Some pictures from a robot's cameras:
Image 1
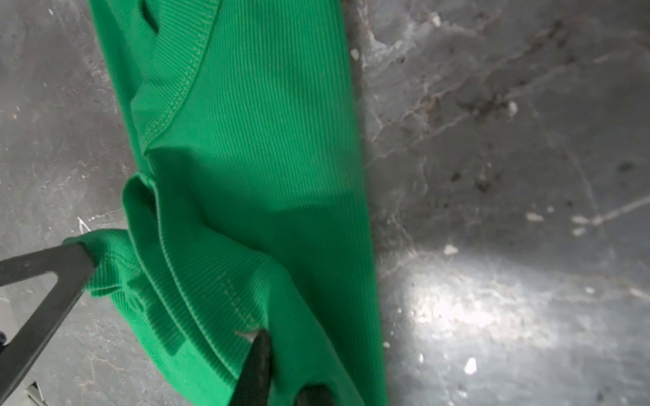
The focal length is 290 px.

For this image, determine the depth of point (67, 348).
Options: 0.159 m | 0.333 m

0.333 m

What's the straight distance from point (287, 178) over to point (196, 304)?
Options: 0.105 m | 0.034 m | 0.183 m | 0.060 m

0.060 m

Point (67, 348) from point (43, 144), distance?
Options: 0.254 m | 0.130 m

0.254 m

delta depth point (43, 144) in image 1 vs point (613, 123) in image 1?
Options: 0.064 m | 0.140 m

0.140 m

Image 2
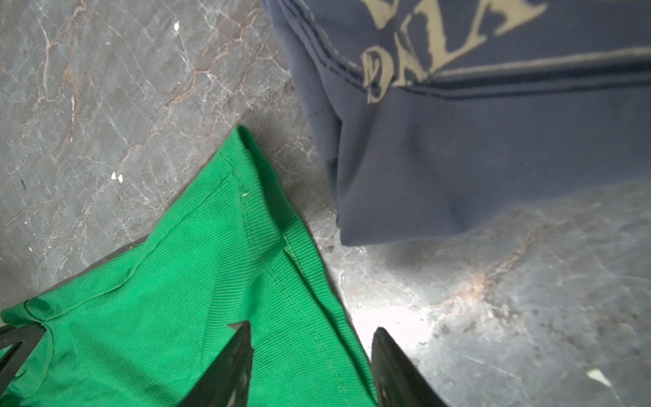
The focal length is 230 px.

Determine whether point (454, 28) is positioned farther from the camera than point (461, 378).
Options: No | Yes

No

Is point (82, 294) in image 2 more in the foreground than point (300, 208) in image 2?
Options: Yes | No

No

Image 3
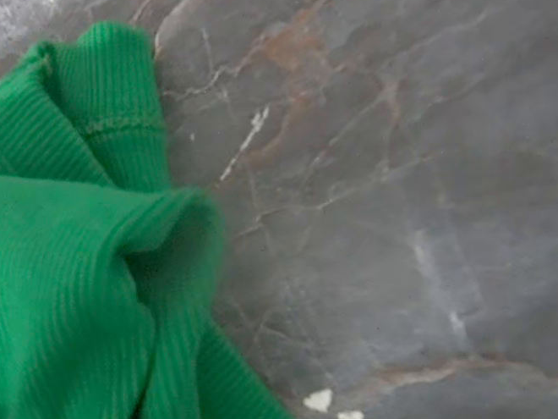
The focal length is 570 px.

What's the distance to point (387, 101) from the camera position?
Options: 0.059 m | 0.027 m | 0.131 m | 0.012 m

0.131 m

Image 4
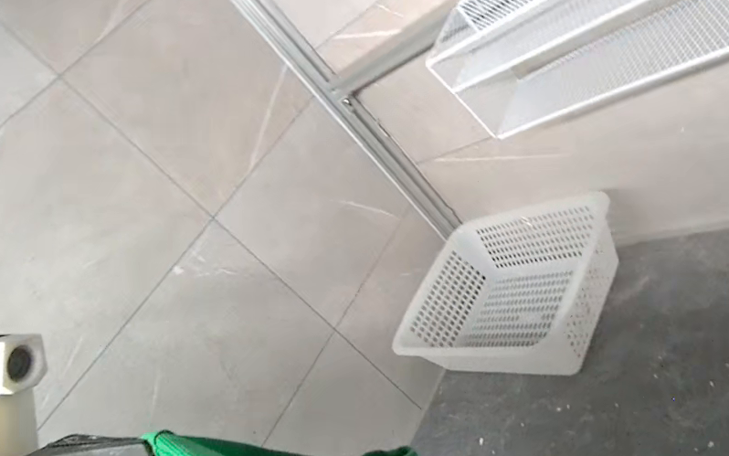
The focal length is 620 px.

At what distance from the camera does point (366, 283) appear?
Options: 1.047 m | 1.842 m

1.047 m

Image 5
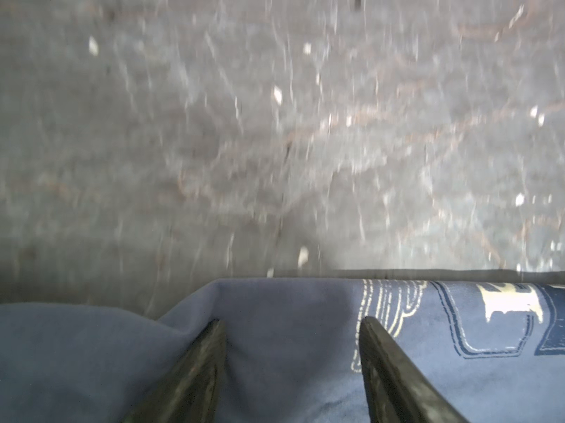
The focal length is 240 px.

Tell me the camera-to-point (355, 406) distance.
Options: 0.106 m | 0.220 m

0.106 m

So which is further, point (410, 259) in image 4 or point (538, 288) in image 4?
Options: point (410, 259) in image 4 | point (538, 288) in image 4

point (410, 259) in image 4

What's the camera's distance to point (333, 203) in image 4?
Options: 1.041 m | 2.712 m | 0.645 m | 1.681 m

1.041 m

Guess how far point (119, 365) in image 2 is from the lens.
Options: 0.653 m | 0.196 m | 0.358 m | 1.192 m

0.196 m

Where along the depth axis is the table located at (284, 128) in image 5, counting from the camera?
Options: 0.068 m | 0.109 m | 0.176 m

0.109 m

